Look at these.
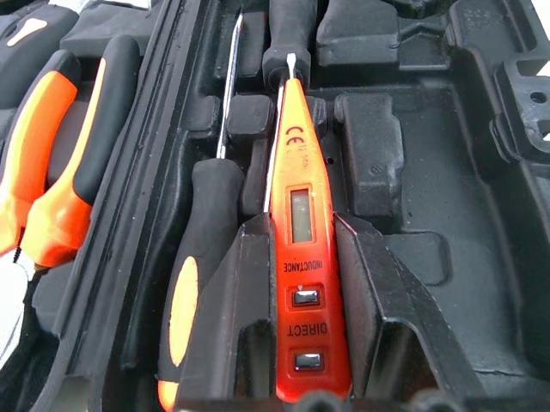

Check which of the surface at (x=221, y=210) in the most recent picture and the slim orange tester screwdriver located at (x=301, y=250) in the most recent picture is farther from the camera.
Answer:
The surface at (x=221, y=210) in the most recent picture
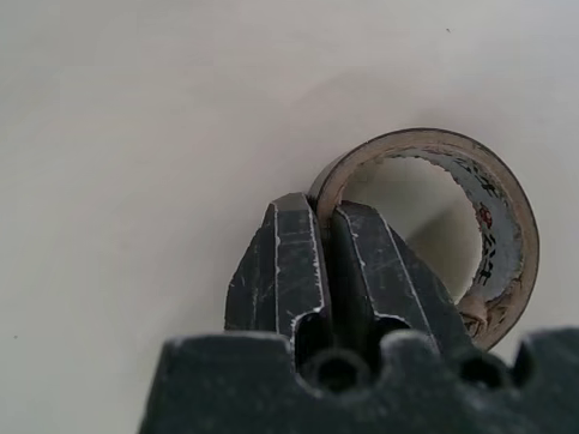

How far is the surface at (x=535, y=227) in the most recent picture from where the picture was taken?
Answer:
0.107 metres
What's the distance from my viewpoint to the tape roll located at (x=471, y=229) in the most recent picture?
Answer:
0.115 metres
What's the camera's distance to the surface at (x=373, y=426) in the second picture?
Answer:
0.051 metres
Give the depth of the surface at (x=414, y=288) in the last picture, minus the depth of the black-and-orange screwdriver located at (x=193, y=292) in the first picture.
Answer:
-0.033 metres
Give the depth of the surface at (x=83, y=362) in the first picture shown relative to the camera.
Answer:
0.094 metres
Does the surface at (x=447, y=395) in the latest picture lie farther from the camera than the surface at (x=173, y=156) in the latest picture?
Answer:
No
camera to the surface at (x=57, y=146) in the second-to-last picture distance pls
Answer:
0.138 metres
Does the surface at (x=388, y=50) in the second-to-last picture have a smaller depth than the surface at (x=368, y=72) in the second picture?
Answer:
No
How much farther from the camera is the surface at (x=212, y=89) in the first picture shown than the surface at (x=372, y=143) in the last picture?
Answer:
0.036 metres
